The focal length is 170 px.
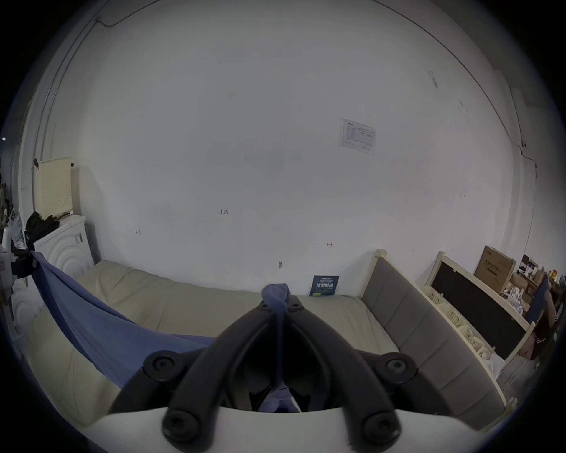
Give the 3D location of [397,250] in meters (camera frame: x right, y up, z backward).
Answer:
(0.819, -0.169, -1.016)

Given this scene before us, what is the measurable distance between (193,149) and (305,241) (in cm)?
80.4

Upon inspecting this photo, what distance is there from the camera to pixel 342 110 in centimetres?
73.0

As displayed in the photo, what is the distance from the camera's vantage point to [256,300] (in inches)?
35.46

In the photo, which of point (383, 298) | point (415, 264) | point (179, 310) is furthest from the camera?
point (415, 264)

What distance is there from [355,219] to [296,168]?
447 mm

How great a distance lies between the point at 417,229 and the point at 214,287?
4.893 ft

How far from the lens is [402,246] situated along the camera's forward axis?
101.4cm

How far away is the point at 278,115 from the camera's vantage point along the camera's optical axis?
72.9 cm

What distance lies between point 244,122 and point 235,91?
0.660 ft

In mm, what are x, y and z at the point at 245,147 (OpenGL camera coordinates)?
(-192, 402, -770)

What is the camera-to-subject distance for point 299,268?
3.238ft

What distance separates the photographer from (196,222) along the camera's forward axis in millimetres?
862

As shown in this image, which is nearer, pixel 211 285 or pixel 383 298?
pixel 383 298

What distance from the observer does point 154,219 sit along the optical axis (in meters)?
0.834

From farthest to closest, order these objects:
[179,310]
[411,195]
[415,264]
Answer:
1. [415,264]
2. [411,195]
3. [179,310]

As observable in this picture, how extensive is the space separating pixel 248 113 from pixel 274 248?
740 mm

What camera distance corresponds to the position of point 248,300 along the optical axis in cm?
88.2

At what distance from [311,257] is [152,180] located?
106.0 cm

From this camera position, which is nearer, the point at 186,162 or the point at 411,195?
the point at 186,162

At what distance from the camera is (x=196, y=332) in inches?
23.08

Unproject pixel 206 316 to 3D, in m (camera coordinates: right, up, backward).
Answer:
(-0.380, -0.443, -0.698)

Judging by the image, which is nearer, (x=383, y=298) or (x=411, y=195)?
(x=383, y=298)
